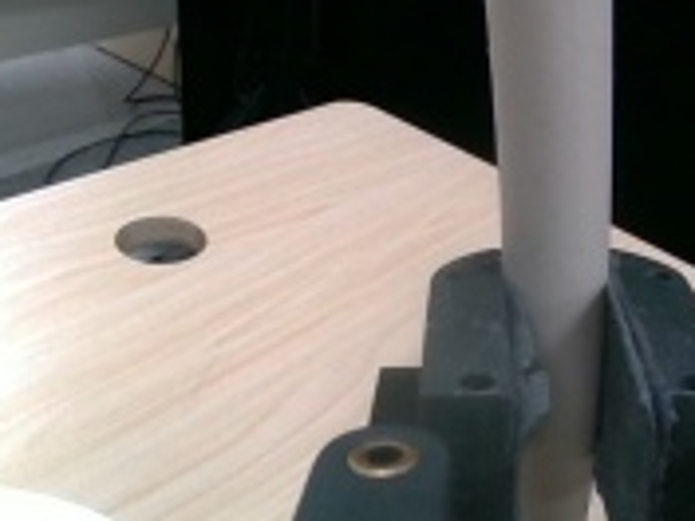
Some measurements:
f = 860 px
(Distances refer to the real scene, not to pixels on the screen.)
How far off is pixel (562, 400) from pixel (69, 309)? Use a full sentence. Pixel (562, 400) lies at a distance from pixel (69, 309) of about 38.7 centimeters.
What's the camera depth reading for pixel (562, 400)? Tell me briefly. The range from the camera to pixel (562, 400) is 9.3 centimeters.
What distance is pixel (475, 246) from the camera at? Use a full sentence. From where the picture was taken, pixel (475, 246) is about 54.0 centimeters away.
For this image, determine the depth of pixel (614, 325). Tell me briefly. The z-distance from the camera to pixel (614, 325) is 8.8 centimeters.
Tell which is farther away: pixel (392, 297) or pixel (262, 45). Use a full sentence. Measured from the camera, the farther of pixel (392, 297) and pixel (262, 45) is pixel (262, 45).
